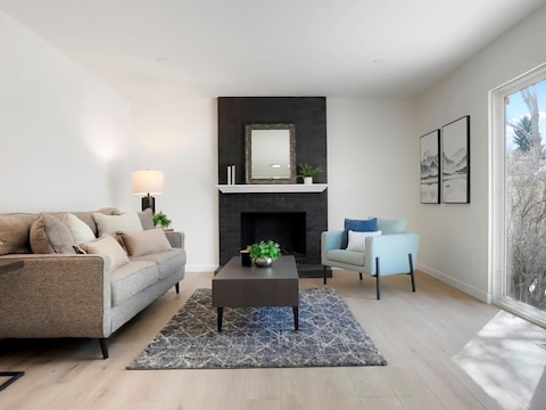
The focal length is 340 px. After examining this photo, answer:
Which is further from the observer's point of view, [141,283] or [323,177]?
[323,177]

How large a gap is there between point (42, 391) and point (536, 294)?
12.1 feet

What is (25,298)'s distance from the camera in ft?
7.44

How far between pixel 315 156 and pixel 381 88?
4.34ft

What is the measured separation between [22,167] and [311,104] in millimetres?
3673

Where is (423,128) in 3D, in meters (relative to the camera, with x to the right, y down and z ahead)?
(2.23, -1.14, 5.03)

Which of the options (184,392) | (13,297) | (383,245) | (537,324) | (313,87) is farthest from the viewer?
(313,87)

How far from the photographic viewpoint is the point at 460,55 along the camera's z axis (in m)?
3.62

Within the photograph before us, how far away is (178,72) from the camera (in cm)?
413

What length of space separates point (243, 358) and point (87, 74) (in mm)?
3709

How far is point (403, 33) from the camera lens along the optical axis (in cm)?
313

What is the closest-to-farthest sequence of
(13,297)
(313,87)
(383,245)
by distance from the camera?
(13,297) → (383,245) → (313,87)

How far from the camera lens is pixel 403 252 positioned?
3884mm

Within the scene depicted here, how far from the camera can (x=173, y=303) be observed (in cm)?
364

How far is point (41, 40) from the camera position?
334 centimetres

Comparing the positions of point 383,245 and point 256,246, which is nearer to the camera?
point 256,246

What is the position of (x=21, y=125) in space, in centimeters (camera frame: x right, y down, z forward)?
(-221, -69, 309)

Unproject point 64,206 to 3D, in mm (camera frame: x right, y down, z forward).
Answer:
(-2188, 17, 3689)

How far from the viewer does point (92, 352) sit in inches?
97.4

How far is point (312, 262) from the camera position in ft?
16.9

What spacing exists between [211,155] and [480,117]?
3567mm

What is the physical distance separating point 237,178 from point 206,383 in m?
3.50

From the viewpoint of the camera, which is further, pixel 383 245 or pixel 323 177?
pixel 323 177
